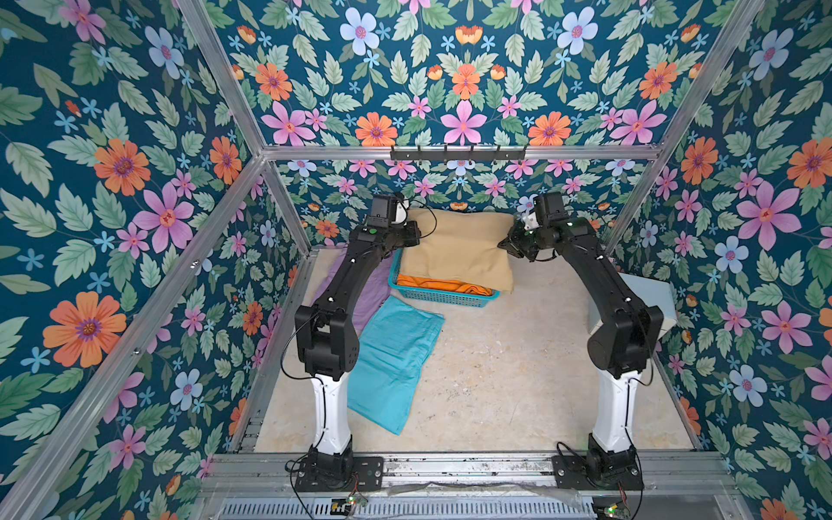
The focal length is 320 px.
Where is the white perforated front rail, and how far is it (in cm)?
(424, 508), 71.3 cm
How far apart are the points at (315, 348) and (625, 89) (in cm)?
98.1
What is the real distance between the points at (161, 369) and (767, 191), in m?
1.309
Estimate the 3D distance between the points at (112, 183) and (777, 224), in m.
1.259
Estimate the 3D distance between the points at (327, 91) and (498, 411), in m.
0.960
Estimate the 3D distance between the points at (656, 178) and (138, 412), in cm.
142.7
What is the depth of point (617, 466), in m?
0.651
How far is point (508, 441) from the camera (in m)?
0.806
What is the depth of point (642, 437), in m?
0.808
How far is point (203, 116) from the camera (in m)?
0.748
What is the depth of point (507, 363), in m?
0.937
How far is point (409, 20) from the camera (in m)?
0.714
